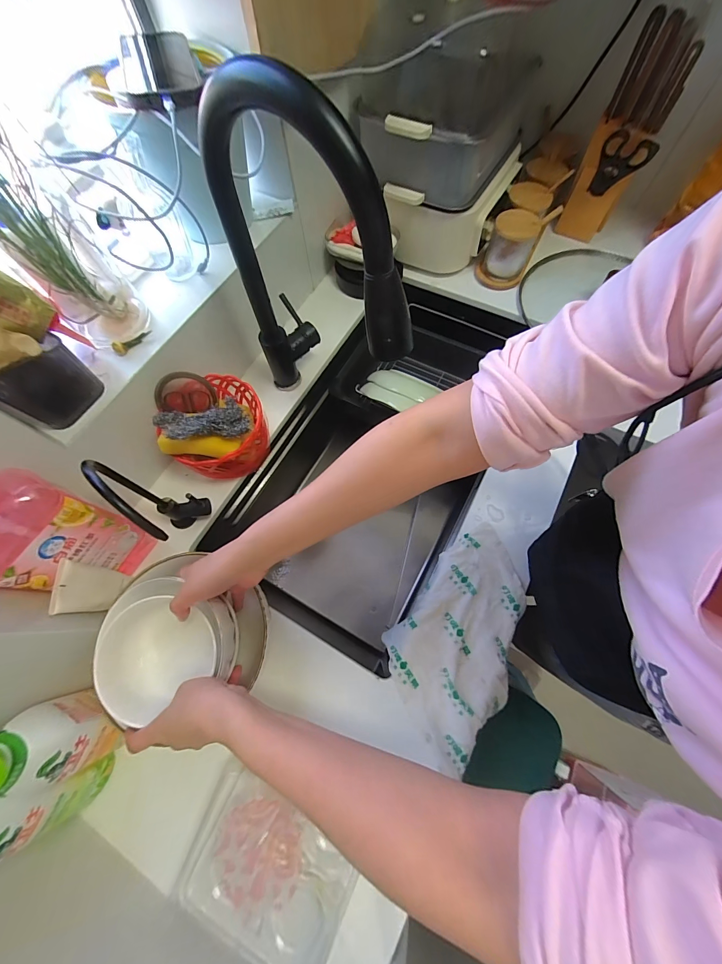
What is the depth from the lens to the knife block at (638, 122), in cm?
61.6
